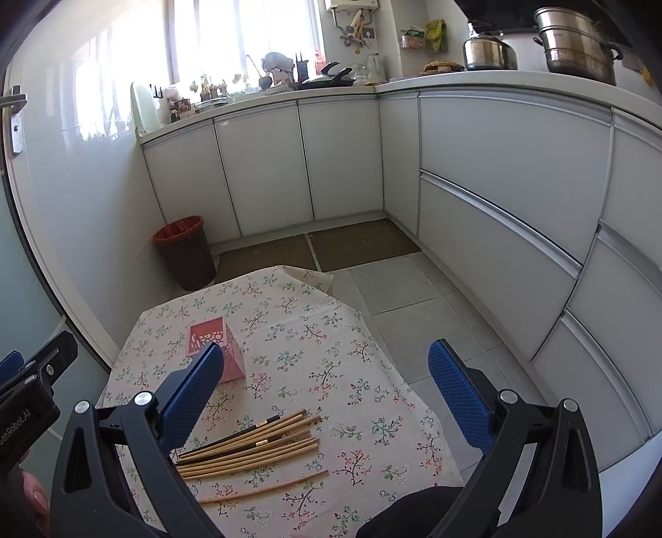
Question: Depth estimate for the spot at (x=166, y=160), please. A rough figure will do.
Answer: Along the camera's viewing axis, the spot at (x=166, y=160) is 99 centimetres out.

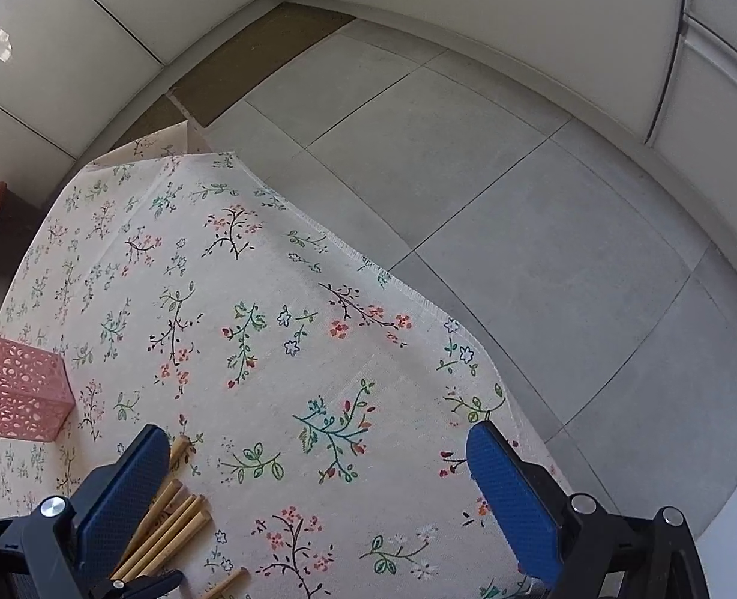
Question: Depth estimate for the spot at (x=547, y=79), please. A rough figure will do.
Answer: Along the camera's viewing axis, the spot at (x=547, y=79) is 44 centimetres out.

